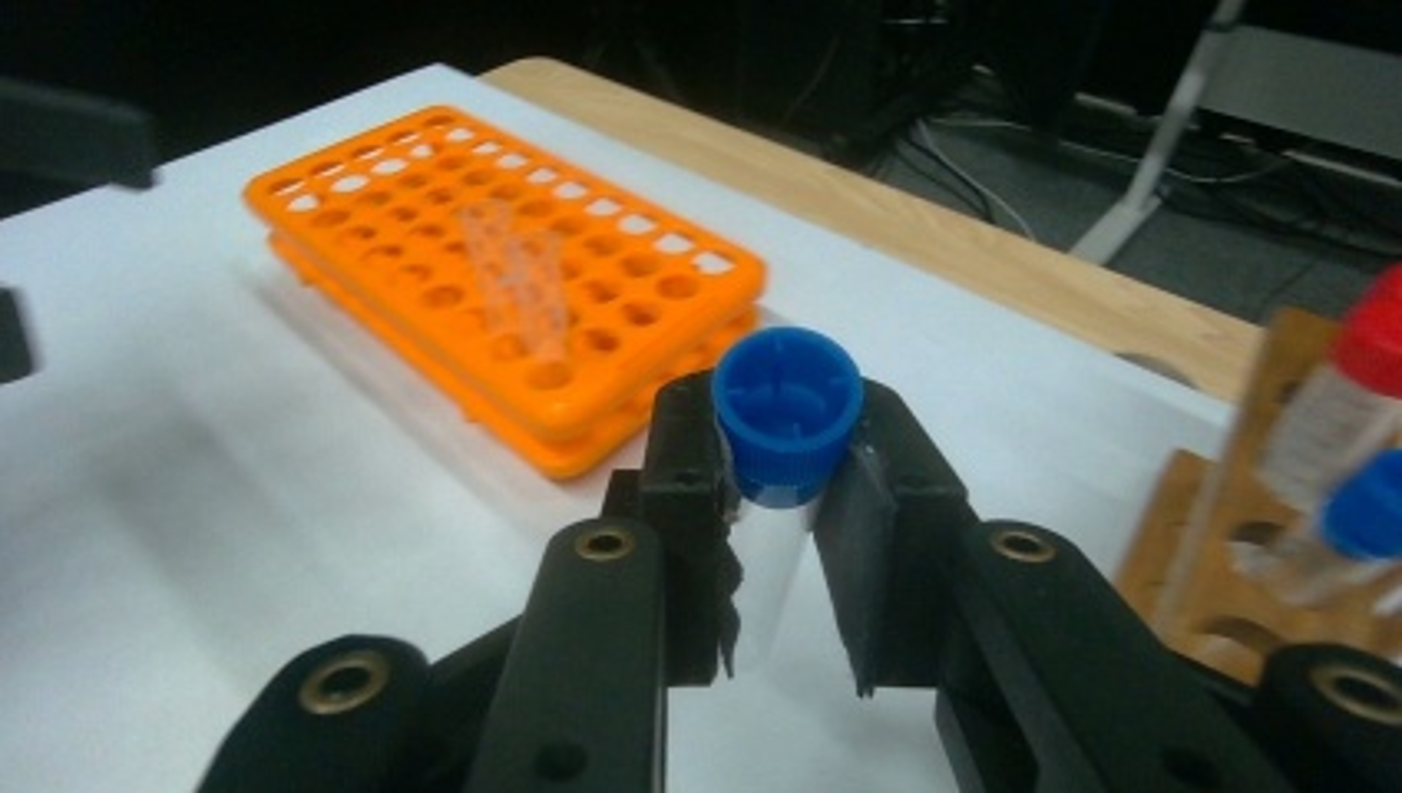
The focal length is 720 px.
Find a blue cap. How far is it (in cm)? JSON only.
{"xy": [785, 411], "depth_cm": 9.0}
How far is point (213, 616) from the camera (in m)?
0.24
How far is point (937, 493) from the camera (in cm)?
6.9
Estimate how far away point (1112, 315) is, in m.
0.38
